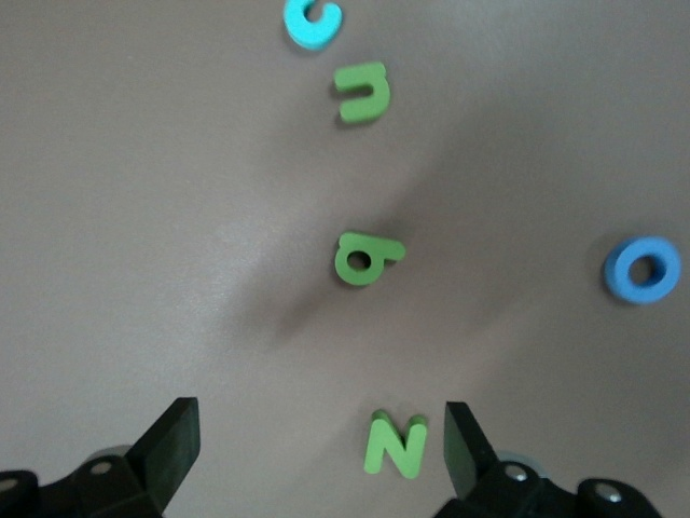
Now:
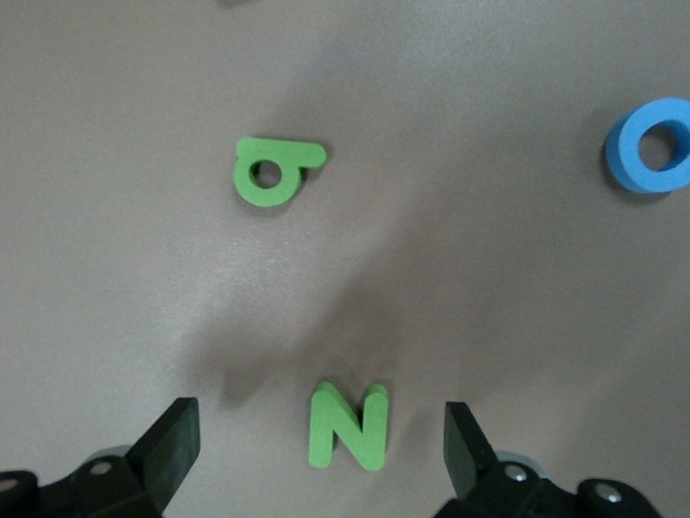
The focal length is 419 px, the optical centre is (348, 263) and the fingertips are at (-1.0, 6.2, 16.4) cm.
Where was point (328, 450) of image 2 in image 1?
[379, 462]
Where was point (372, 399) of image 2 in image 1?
[415, 428]
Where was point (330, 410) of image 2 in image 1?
[383, 433]
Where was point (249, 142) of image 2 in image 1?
[350, 237]
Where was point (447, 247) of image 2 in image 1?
[483, 324]
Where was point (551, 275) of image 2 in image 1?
[555, 349]
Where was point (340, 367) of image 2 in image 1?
[392, 402]
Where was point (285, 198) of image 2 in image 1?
[371, 280]
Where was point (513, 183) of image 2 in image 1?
[535, 283]
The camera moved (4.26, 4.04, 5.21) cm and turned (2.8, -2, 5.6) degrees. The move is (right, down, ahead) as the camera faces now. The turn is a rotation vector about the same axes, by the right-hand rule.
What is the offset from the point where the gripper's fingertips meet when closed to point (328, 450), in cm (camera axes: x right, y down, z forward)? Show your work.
Match in image 1: (379, 462)
Lens distortion: small
With the camera's turn undone = (379, 462) rotated by (-2.8, 2, -5.6) degrees = (416, 484)
Shift in x = 416 − 328 = 88 px
Pixels from centre = 416 − 348 = 68 px
Depth = (focal length × move right − pixels from centre × move ahead) / shift = (419 × 4.26 − 68 × 5.21) / 88 = (1784.94 − 354.28) / 88 = 1430.66 / 88 = 16.3 cm
Right of the camera = (x − centre x) × depth / focal length = (328 − 348) × 16.3 / 419 = -0.8 cm
Down from the camera = (y − centre y) × depth / focal length = (450 − 263) × 16.3 / 419 = 7.3 cm
From the fingertips = (right, down, depth) − fingertips = (-0.8, 7.3, 16.3) − (-1.0, 6.2, 16.4) = (0.2, 1.1, -0.1) cm
Between the fingers? maybe
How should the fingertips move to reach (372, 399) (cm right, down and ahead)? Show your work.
Match in image 1: (415, 428)
Lens distortion: small
With the camera's turn undone = (415, 428) rotated by (-2.8, 2, -5.6) degrees = (449, 445)
Shift in x = 449 − 372 = 77 px
Pixels from centre = 449 − 348 = 101 px
Depth = (focal length × move right − pixels from centre × move ahead) / shift = (419 × 4.26 − 101 × 5.21) / 77 = (1784.94 − 526.21) / 77 = 1258.73 / 77 = 16.3 cm
Right of the camera = (x − centre x) × depth / focal length = (372 − 348) × 16.3 / 419 = 0.9 cm
Down from the camera = (y − centre y) × depth / focal length = (399 − 263) × 16.3 / 419 = 5.3 cm
From the fingertips = (right, down, depth) − fingertips = (0.9, 5.3, 16.3) − (-1.0, 6.2, 16.4) = (1.9, -0.9, -0.1) cm
Between the fingers? yes
